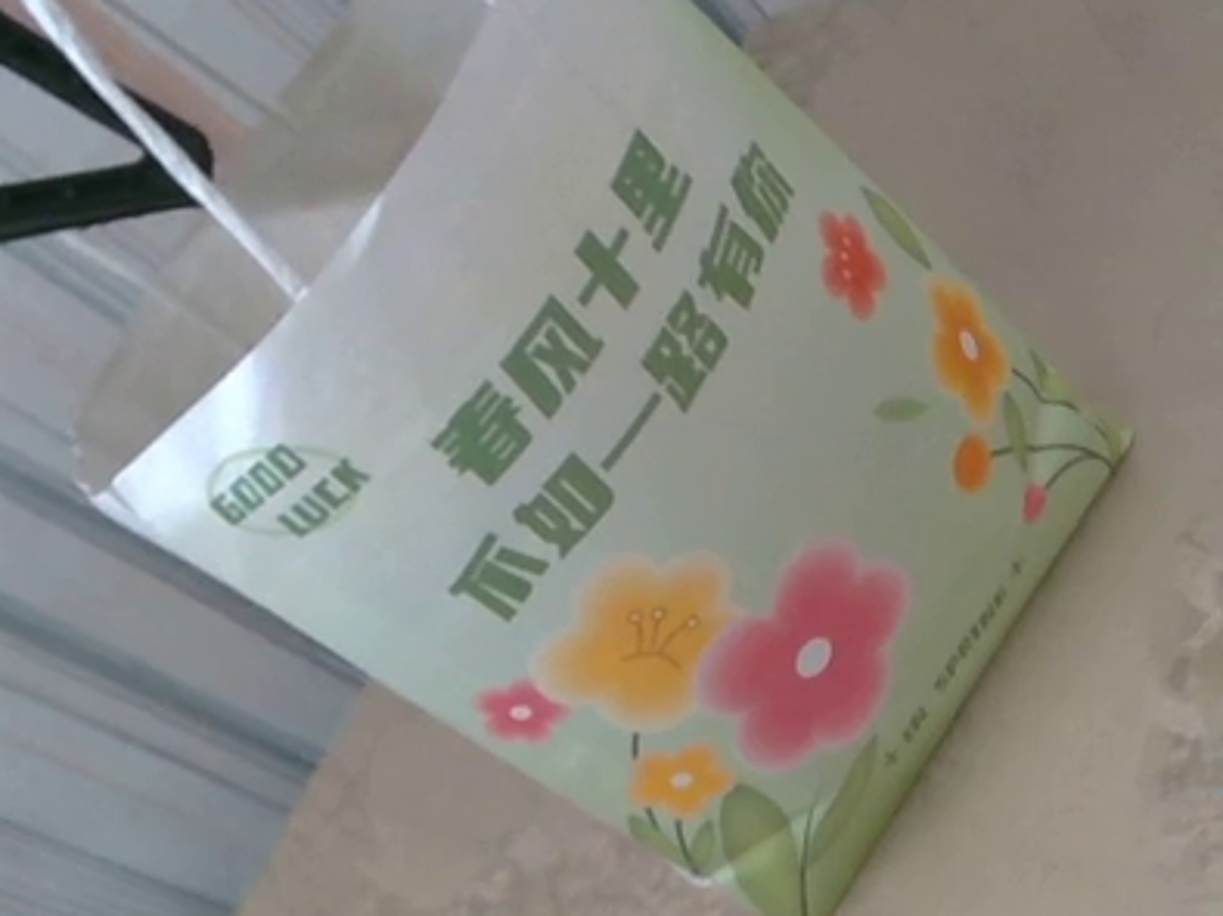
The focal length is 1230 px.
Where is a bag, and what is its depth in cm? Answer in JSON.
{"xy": [631, 442], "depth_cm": 28.5}
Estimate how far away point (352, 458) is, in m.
0.265
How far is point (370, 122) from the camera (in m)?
0.409
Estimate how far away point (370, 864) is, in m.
0.641
